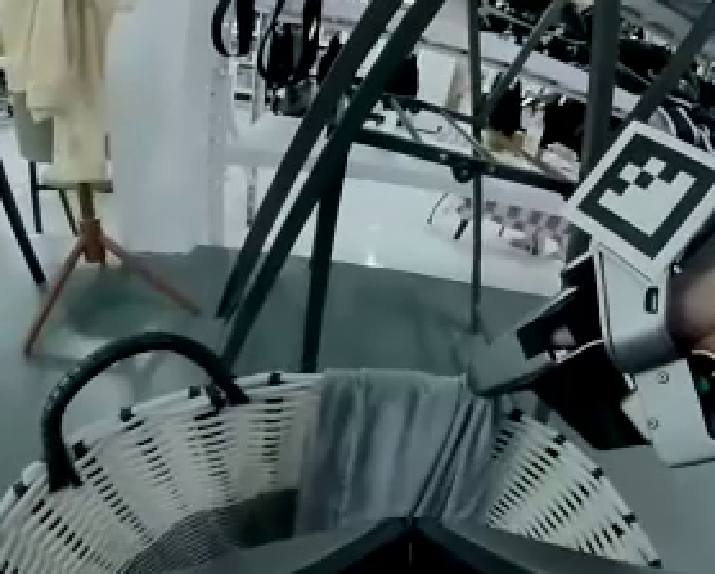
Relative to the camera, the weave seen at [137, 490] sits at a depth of 226 millimetres.
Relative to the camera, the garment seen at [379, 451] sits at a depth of 264 millimetres.
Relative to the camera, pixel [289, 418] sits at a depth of 265 millimetres.
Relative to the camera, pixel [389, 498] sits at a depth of 260 millimetres.
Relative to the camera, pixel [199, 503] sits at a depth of 274 millimetres.
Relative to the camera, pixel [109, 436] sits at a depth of 200 millimetres.
